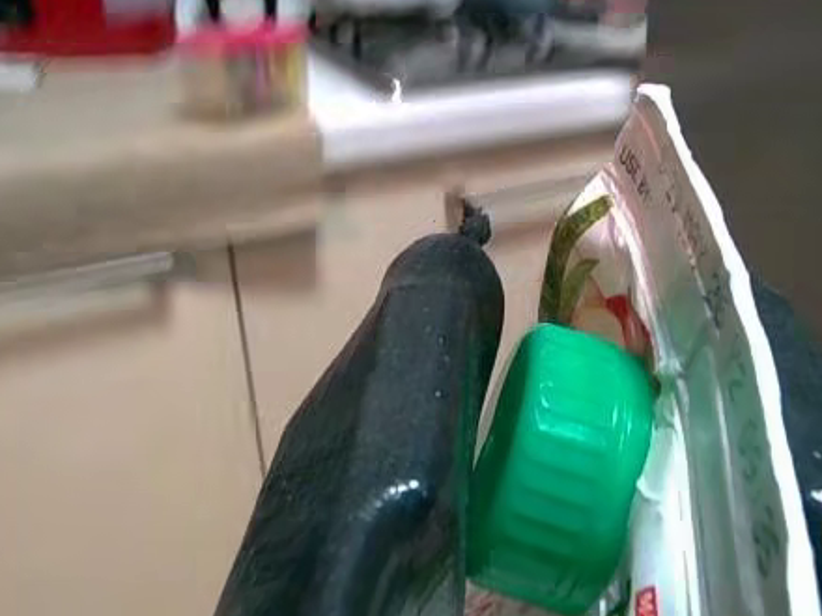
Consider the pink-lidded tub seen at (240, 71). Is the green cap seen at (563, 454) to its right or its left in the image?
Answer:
right
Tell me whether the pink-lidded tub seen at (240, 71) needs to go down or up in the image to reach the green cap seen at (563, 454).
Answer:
down
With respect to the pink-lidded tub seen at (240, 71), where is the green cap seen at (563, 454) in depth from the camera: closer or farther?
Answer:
closer
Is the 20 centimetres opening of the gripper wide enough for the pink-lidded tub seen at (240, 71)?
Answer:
yep
